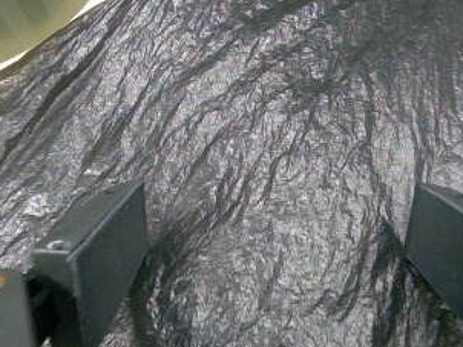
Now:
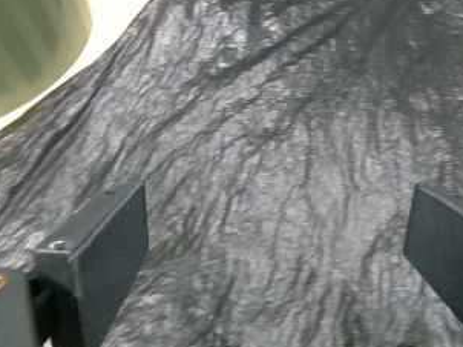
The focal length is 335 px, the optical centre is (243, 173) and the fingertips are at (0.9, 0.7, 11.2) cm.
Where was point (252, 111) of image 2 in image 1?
[297, 59]
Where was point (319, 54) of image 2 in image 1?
out of view
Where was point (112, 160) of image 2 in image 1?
[130, 112]
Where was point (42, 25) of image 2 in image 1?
out of view
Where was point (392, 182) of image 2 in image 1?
out of view
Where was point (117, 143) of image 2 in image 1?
[136, 92]
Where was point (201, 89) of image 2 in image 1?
[236, 33]
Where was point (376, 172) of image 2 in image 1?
[454, 135]
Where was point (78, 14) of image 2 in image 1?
out of view
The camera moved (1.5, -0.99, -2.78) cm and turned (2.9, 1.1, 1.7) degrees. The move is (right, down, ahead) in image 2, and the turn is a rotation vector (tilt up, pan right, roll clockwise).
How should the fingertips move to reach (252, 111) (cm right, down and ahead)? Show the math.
Same point in image 1: (297, 59)
Lens distortion: small
Without the rotation = (297, 59) rotated by (-2.9, -1.1, -1.7) degrees = (287, 76)
Shift in x = 287 − 252 = 35 px
Pixels from centre = 287 − 243 = 44 px
Depth = (focal length × move right − pixels from centre × move ahead) ÷ shift = (335 × 1.5 − 44 × (-2.78)) ÷ 35 = (502.5 − (-122.32)) ÷ 35 = 624.82 ÷ 35 = 17.9 cm
Right of the camera = (x − centre x) × depth ÷ focal length = (252 − 243) × 17.9 ÷ 335 = 0.5 cm
Down from the camera = (y − centre y) × depth ÷ focal length = (111 − 173) × 17.9 ÷ 335 = -3.3 cm
From the fingertips = (right, down, depth) − fingertips = (0.5, -3.3, 17.9) − (0.9, 0.7, 11.2) = (-0.4, -4.0, 6.7) cm
Would closing now pinch that exact spot? no
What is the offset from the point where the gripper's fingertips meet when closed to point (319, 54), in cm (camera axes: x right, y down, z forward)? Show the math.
Same point in image 1: out of view, so can't triangulate
Estimated depth ≈ 19.6 cm
Right of the camera = (x − centre x) × depth ÷ focal length = (319 − 243) × 19.6 ÷ 335 = 4.4 cm
Down from the camera = (y − centre y) × depth ÷ focal length = (54 − 173) × 19.6 ÷ 335 = -7.0 cm
From the fingertips = (right, down, depth) − fingertips = (4.4, -7.0, 19.6) − (0.9, 0.7, 11.2) = (3.5, -7.7, 8.4) cm
Would closing now pinch that exact spot? no
